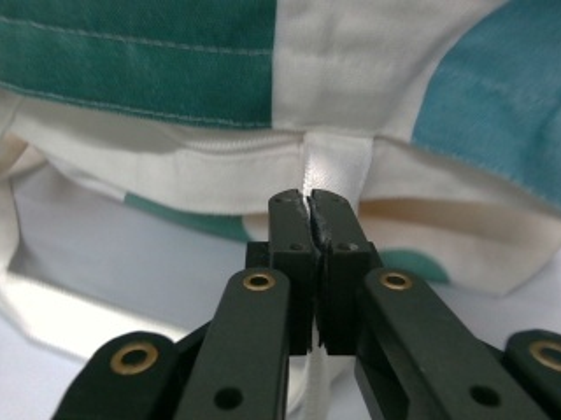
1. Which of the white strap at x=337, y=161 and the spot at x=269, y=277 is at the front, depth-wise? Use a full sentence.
Depth-wise, of the white strap at x=337, y=161 and the spot at x=269, y=277, the nearer is the spot at x=269, y=277.
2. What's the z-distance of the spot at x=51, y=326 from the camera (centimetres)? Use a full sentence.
The z-distance from the camera to the spot at x=51, y=326 is 18.0 cm.
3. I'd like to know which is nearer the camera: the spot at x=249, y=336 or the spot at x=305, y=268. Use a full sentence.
Of the spot at x=249, y=336 and the spot at x=305, y=268, the camera is closer to the spot at x=249, y=336.
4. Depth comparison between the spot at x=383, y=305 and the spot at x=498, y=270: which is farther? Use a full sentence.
Out of the spot at x=383, y=305 and the spot at x=498, y=270, the one further from the camera is the spot at x=498, y=270.
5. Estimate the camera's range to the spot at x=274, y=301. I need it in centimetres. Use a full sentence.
Along the camera's viewing axis, the spot at x=274, y=301 is 6.5 cm out.
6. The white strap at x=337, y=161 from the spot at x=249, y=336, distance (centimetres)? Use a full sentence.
The actual distance between the white strap at x=337, y=161 and the spot at x=249, y=336 is close to 9.8 cm.
